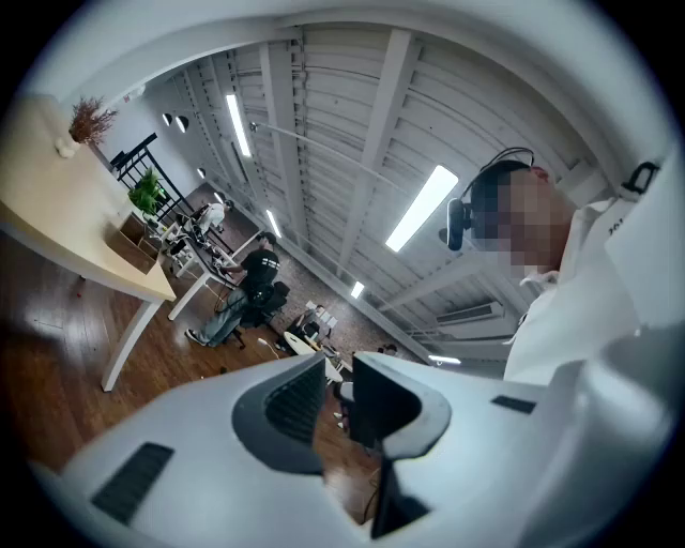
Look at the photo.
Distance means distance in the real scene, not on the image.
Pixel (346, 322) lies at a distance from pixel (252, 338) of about 286.4 centimetres.
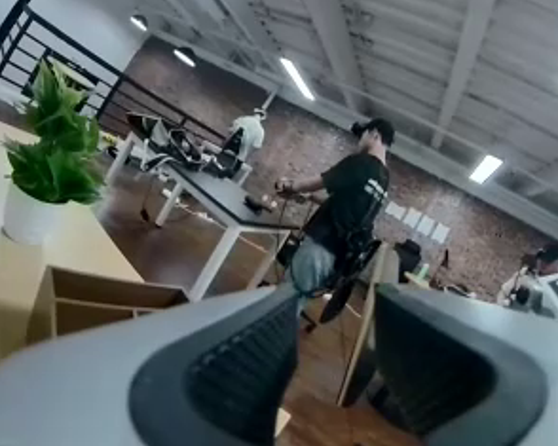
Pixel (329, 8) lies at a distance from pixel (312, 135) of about 278.3 centimetres.
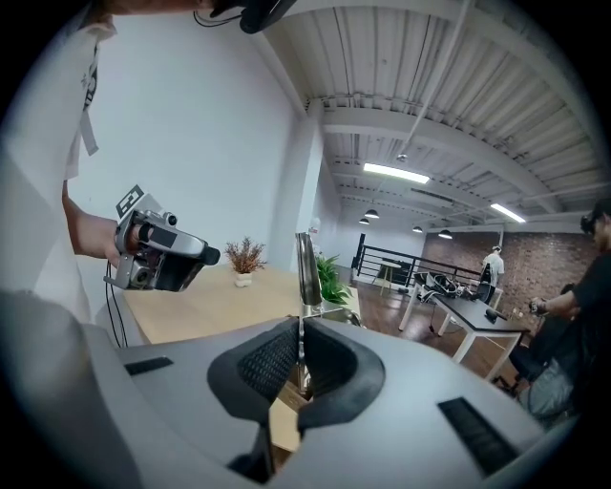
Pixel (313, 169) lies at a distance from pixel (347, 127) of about 75.3 centimetres.
